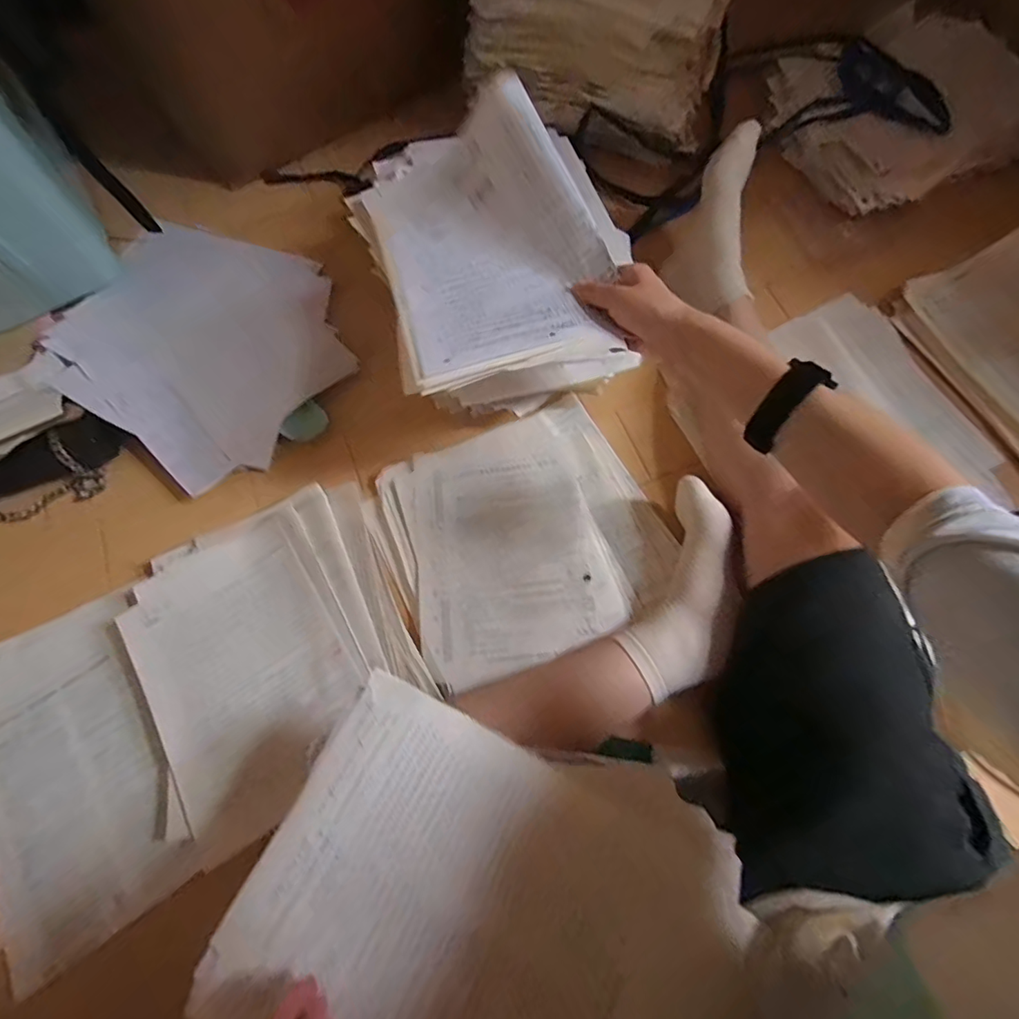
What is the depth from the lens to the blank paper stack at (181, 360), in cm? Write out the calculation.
Edges: (312, 261), (142, 446)
True span across the view ≈ 32.8 cm
Apparent span = sqrt((312 - 142)^2 + (446 - 261)^2) = 251 px
Focal length ≈ 520 px
Depth = focal length * true span / apparent span = 520 * 32.8 / 251 = 68.0 cm
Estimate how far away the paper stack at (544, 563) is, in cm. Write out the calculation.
Edges: (419, 638), (675, 538)
True span across the view ≈ 31.1 cm
Apparent span = sqrt((675 - 419)^2 + (638 - 538)^2) = 275 px
Depth = focal length * true span / apparent span = 520 * 31.1 / 275 = 58.8 cm
